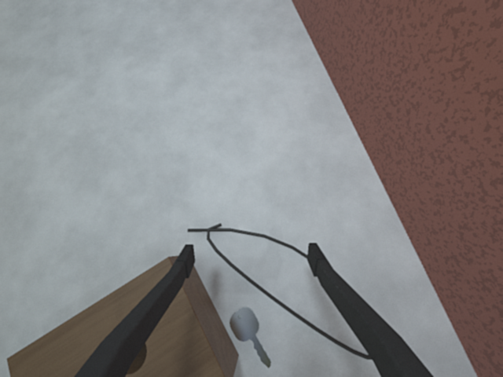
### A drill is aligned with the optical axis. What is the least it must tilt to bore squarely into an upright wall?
74°

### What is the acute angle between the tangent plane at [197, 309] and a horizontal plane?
89°

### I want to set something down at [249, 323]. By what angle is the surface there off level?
0°

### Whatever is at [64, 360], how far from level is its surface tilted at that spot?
0°

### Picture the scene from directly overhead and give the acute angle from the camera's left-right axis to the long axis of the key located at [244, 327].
56°

